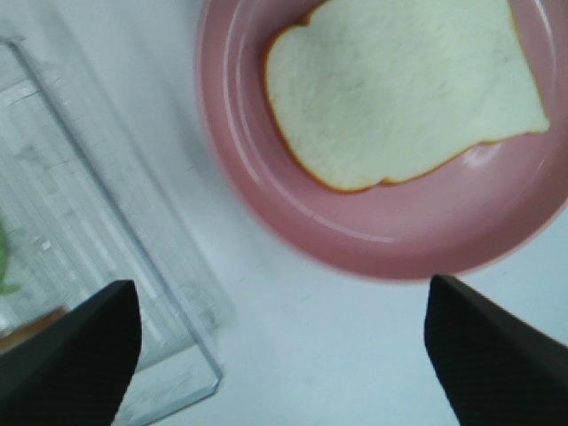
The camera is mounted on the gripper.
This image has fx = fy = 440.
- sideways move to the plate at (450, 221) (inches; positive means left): -3.9
